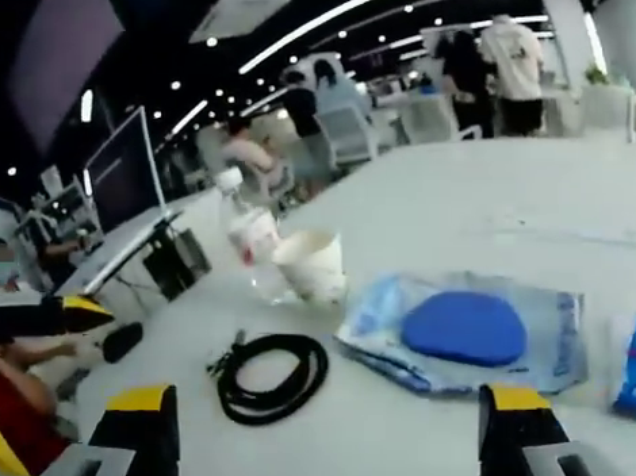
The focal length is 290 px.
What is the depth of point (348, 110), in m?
2.07
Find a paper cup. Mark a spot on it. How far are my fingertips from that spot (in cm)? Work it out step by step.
Where the fingertips would meet: at (350, 381), depth ~ 12.8 cm
Paper cup: at (298, 263), depth ~ 26.7 cm
Ahead = object depth - fingertip depth = 26.7 - 12.8 = 13.9 cm
Right of the fingertips ~ -3.7 cm
Down from the fingertips ~ -5.6 cm
Straight-line distance = sqrt(ahead**2 + right**2 + down**2) = sqrt(13.9**2 + (-3.7)**2 + (-5.6)**2) = 15.4 cm
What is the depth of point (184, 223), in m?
1.66
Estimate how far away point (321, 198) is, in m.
0.72
